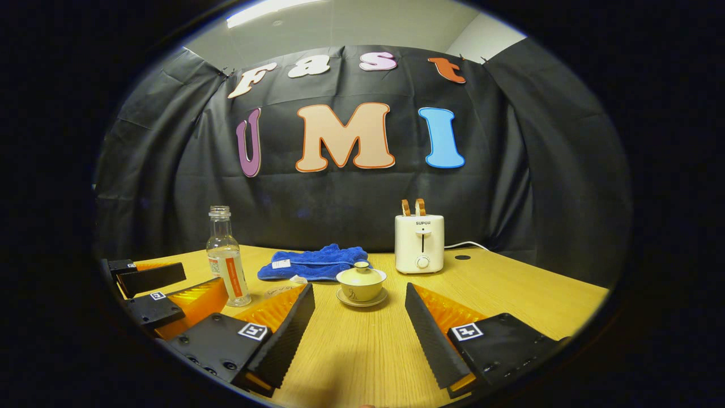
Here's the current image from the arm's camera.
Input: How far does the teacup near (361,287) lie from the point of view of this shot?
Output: 11 inches
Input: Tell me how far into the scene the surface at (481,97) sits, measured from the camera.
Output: 23 inches
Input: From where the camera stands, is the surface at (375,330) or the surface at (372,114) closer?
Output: The surface at (375,330)
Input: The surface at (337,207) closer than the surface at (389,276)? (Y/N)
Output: N
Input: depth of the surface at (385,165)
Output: 25 inches
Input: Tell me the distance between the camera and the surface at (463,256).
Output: 22 inches
